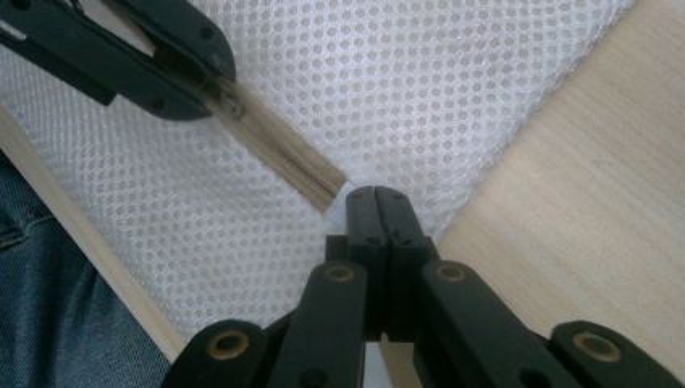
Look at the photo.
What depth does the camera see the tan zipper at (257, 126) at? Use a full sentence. The estimated depth of the tan zipper at (257, 126) from the camera is 11.0 centimetres.
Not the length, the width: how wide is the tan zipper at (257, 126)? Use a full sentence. The estimated width of the tan zipper at (257, 126) is 1.3 centimetres.
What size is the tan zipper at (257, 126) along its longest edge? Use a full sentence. The span of the tan zipper at (257, 126) along its longest direction is 4.9 centimetres.
